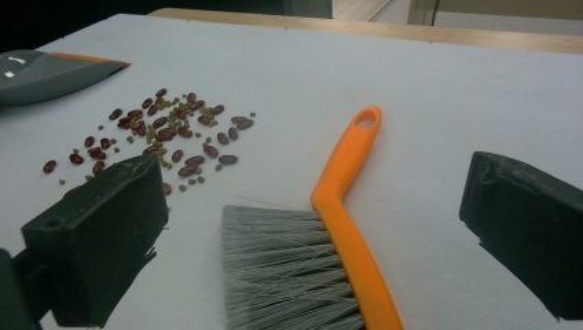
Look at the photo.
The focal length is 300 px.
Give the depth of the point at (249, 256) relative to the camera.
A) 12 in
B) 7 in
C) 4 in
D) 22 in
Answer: B)
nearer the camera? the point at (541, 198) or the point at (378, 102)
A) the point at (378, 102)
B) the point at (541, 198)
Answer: B)
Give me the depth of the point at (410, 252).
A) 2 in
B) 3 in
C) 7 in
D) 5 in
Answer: C)
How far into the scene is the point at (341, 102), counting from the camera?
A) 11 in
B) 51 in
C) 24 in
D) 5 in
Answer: A)
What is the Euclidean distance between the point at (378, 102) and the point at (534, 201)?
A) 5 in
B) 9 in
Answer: B)
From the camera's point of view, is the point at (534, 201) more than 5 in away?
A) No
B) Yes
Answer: A)
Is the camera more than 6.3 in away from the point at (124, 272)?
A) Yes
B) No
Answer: B)
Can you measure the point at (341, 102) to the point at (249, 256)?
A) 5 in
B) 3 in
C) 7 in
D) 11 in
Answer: C)
